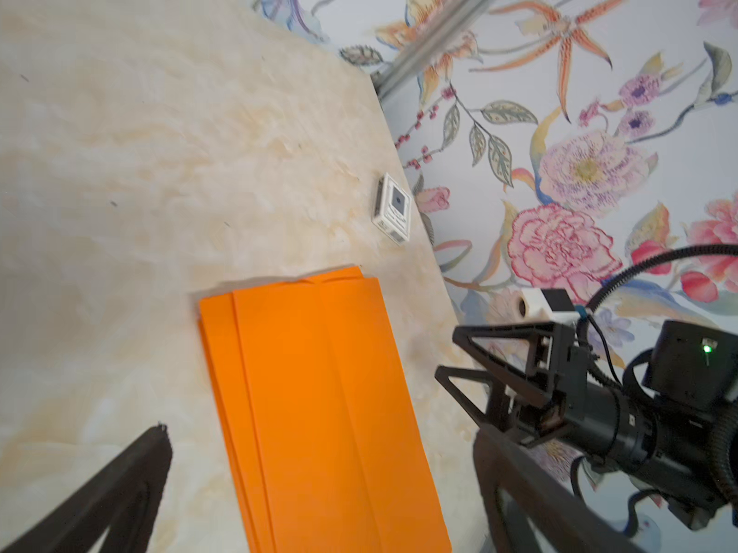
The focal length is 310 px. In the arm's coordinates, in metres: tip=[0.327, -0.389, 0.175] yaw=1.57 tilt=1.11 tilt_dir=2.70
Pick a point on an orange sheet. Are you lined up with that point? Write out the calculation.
Orange sheet: pixel (334, 486)
Where the gripper would land if lowered straight down: (163, 443)
Gap right in the image ≈ 0.146 m
Gap up in the image ≈ -0.033 m
Image right, in the arm's axes = (cos(yaw), sin(yaw)) = (cos(1.57), sin(1.57)) = (0.001, 1.000)
Image up, in the arm's axes = (-sin(yaw), cos(yaw)) = (-1.000, 0.001)
Move = gap right × image right + gap up × image up = 0.146 × (0.001, 1.000) + (-0.033) × (-1.000, 0.001) = (0.033, 0.146) m
New position = tip + move = (0.327, -0.389) + (0.033, 0.146) = (0.360, -0.243) m
Length of the move = √(0.033² + 0.146²) = 0.150 m
Lined up (within 0.02 m)? 0.150 ≥ 0.02, so no
